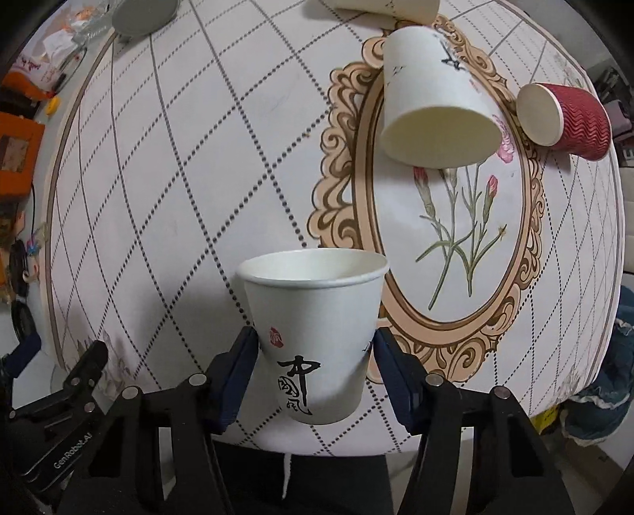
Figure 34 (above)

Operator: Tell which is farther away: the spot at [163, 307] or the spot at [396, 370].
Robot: The spot at [163, 307].
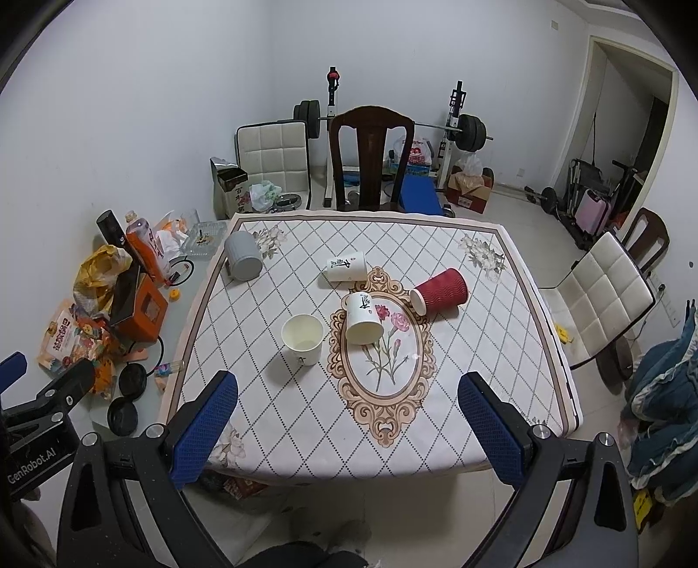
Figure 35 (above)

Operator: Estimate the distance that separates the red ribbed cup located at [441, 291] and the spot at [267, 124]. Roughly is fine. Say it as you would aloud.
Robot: One hundred thirty centimetres.
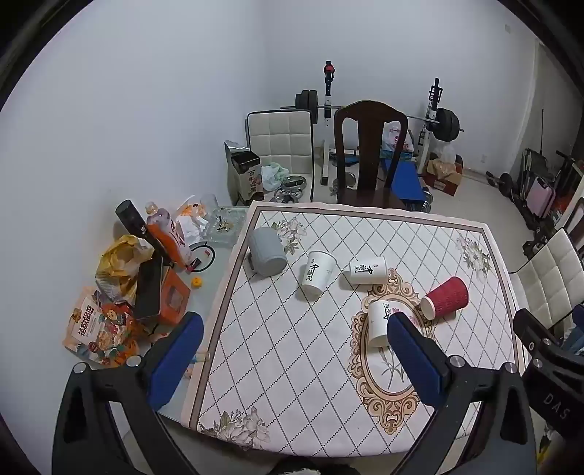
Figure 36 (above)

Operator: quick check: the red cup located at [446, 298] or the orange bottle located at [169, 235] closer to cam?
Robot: The red cup.
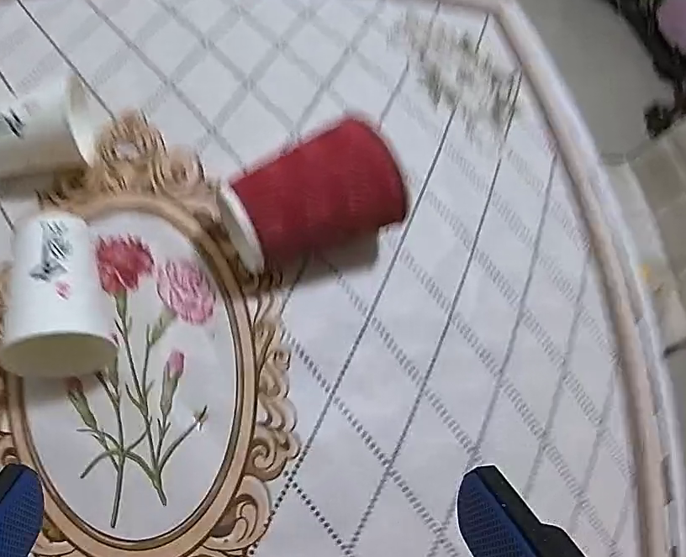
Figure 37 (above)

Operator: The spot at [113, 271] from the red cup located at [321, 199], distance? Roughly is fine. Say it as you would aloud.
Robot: Fifteen centimetres.
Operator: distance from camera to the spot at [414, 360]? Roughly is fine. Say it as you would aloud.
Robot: Thirty-seven centimetres.
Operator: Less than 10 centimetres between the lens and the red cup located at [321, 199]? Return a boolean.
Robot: False
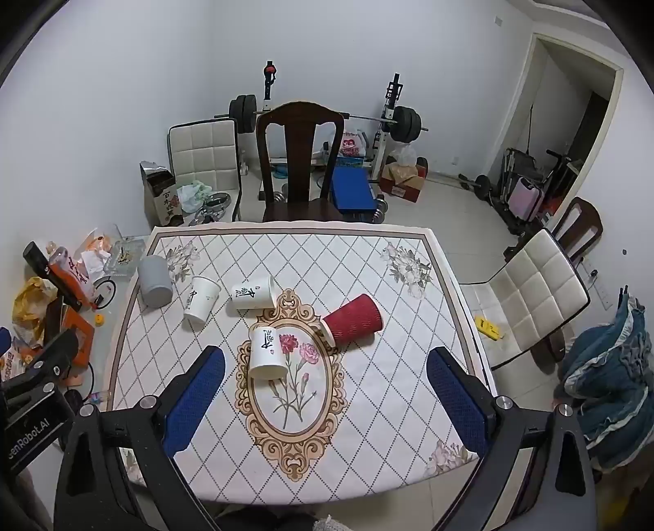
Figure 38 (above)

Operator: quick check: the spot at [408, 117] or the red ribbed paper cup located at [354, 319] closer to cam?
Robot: The red ribbed paper cup located at [354, 319].
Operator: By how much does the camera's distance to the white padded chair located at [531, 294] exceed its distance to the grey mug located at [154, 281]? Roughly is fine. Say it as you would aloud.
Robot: Thirty-five centimetres.
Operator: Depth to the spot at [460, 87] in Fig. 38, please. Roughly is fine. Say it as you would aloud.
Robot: One hundred sixty-seven centimetres.
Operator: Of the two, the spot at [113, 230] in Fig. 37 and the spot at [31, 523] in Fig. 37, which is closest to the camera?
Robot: The spot at [31, 523] in Fig. 37.
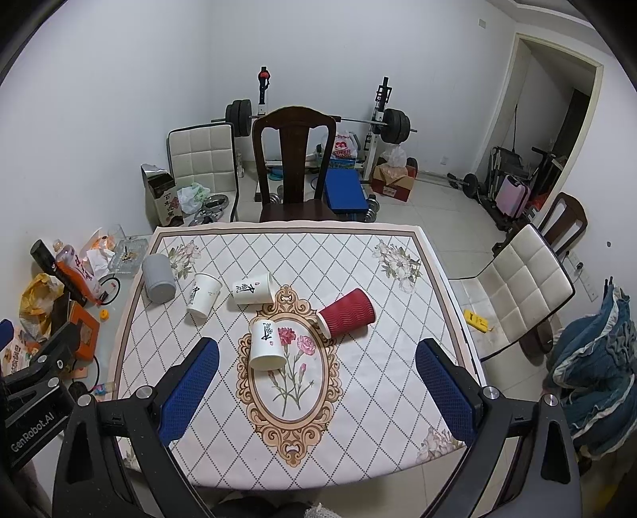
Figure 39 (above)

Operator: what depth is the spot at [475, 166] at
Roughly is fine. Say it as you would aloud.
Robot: Two hundred forty-four centimetres.
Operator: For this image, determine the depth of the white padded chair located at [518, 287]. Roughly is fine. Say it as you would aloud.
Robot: Eighty-three centimetres.
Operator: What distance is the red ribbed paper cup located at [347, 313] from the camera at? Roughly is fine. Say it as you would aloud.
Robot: Fifty centimetres.
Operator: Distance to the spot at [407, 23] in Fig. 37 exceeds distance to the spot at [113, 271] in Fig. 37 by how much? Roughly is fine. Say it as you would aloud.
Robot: Nineteen centimetres.
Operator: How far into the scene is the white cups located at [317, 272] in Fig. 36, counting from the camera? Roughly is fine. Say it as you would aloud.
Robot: Fifty-one centimetres.
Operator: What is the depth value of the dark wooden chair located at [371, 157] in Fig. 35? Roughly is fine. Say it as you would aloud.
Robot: One hundred twenty-three centimetres.
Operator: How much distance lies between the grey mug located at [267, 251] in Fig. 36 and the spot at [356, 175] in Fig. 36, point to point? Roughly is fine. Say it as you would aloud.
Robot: One hundred seventy-seven centimetres.
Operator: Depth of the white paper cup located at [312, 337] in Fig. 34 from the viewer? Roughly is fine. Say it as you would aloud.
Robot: Nine centimetres.
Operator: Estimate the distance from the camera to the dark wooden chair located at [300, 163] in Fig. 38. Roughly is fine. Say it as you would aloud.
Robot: One hundred seventeen centimetres.
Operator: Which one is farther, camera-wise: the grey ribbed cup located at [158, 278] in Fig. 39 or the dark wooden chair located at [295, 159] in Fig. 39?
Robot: The dark wooden chair.
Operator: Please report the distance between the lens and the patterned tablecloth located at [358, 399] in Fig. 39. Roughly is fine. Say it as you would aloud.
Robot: Forty-five centimetres.
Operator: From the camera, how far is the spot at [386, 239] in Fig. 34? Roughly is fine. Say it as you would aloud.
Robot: Fifteen centimetres.
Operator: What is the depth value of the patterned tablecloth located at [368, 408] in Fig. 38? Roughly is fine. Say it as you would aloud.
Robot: Forty-four centimetres.
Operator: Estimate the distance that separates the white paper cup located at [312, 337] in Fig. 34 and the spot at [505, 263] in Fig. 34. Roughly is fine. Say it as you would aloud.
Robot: Seventeen centimetres.
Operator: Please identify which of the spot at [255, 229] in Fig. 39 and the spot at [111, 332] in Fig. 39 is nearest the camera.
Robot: The spot at [111, 332] in Fig. 39.
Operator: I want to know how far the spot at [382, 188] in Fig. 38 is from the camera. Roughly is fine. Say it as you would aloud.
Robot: Two hundred eighteen centimetres.
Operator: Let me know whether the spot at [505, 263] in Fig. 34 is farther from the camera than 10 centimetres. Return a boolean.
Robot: True
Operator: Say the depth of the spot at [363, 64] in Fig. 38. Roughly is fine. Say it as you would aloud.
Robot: One hundred fifty-five centimetres.
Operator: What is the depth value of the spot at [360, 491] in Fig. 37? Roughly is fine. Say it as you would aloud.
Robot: Thirty-two centimetres.
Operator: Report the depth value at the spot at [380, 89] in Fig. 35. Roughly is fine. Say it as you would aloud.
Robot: One hundred seventy-five centimetres.
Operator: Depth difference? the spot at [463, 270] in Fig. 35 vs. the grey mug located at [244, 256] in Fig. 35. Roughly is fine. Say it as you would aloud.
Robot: Nine centimetres.
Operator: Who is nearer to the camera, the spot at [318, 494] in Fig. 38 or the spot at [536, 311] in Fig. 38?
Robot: The spot at [318, 494] in Fig. 38.
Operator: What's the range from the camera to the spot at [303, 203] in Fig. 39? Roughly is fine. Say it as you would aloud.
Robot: One hundred thirty-seven centimetres.
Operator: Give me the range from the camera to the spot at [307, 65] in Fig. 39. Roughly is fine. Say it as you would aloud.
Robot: One hundred fifty-six centimetres.
